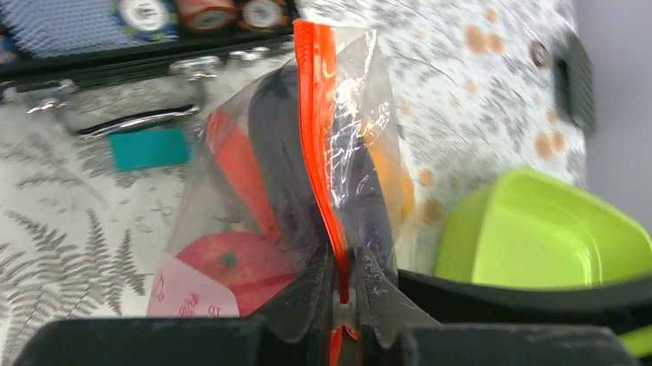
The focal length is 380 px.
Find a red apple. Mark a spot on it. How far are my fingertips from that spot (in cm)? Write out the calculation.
Where the fingertips would meet: pixel (344, 256), depth ≈ 14.9 cm
Red apple: pixel (235, 257), depth ≈ 16.8 cm
Forward = object depth - fingertip depth = 16.8 - 14.9 = 1.9 cm
Right of the fingertips ≈ -4.9 cm
Down from the fingertips ≈ 0.3 cm
Distance = √(forward² + right² + down²) = √(1.9² + (-4.9)² + 0.3²) = 5.3 cm
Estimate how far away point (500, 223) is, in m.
0.473
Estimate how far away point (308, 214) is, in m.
0.148
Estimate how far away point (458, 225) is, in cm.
39.3
